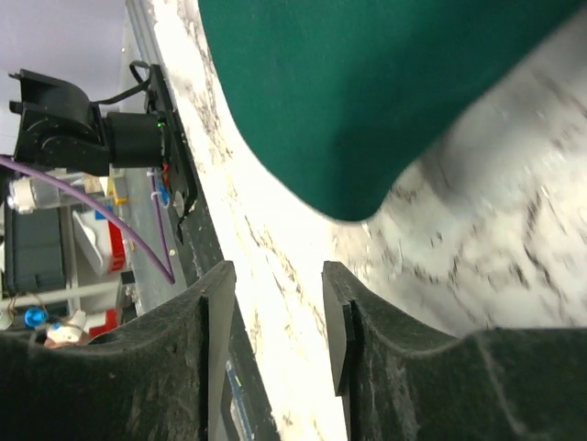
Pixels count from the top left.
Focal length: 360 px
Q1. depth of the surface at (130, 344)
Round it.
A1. 7 centimeters

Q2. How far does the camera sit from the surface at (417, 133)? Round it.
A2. 10 centimeters

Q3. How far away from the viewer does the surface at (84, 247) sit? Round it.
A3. 190 centimeters

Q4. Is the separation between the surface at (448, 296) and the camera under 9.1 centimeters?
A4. no

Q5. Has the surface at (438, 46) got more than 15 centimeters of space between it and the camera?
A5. no

